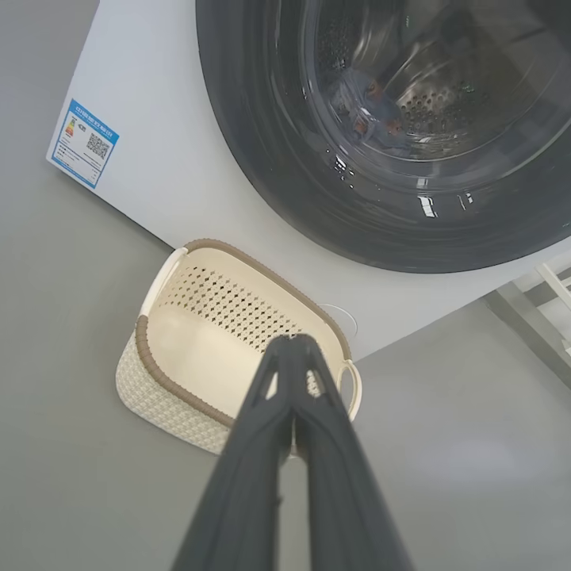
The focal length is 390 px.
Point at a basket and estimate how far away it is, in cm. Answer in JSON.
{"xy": [220, 306], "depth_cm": 54.3}
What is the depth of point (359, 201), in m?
0.428
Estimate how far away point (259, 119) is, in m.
0.388
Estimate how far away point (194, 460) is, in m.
0.446
